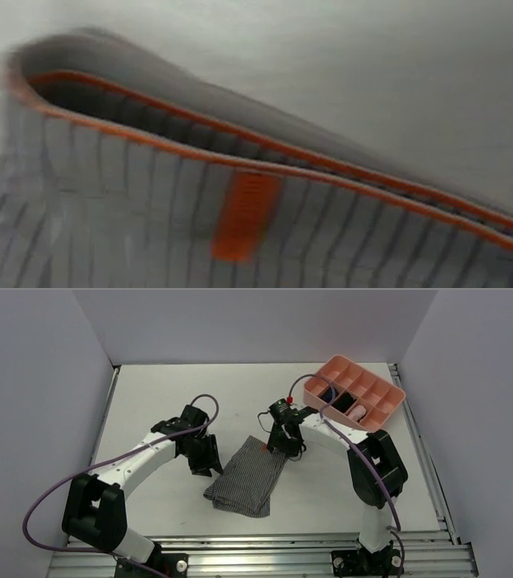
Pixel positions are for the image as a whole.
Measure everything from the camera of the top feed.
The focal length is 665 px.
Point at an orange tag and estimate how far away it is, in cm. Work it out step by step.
Position in the image: (243, 216)
Endpoints: (220, 210), (267, 225)
Size in pixels = √((267 − 220)² + (225 − 210)²) = 49 px
Physical size ≈ 1.3 cm
Distance = focal length × physical size ÷ size in pixels = 665 × 1.3 ÷ 49 = 17.6 cm
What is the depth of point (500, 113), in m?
0.16
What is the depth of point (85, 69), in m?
0.18
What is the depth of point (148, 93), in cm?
18.2
